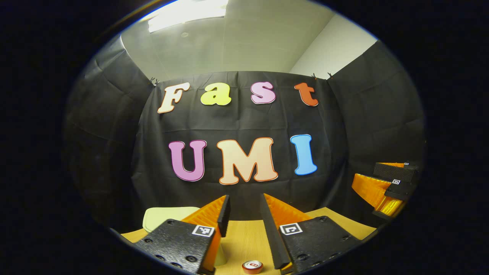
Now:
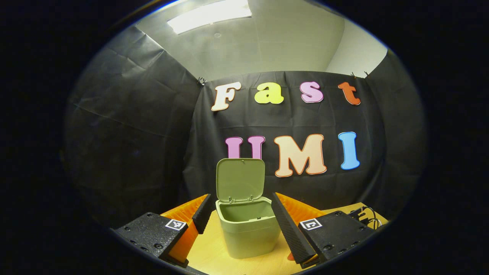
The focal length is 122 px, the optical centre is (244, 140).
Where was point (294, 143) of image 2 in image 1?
[239, 148]
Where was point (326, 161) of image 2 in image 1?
[276, 166]
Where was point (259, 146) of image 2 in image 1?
[200, 151]
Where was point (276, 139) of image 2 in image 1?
[218, 144]
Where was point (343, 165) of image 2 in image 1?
[297, 171]
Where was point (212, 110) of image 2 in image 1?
[158, 112]
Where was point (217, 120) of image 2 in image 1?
[162, 123]
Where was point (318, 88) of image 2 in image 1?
[270, 88]
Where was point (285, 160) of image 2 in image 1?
[230, 166]
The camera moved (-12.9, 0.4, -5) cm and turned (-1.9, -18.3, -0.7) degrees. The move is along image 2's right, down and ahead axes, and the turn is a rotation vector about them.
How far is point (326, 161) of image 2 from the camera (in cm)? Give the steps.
Same point in image 1: (276, 166)
Lens distortion: too large to triangulate
Depth ~ 64.7 cm
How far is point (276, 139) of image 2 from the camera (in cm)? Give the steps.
Same point in image 1: (218, 144)
Lens distortion: small
Corrected for the turn = (218, 144) rotated by (1.9, 18.3, 0.7) degrees = (257, 140)
Shift in x = 257 - 276 = -19 px
Pixels from centre = 257 - 244 = 13 px
Depth = (focal length * move right - pixels from centre * move ahead) / shift = (122 * (-12.9) - 13 * (-5)) / (-19) = (-1573.8 - (-65)) / (-19) = -1508.8 / (-19) = 79.4 cm
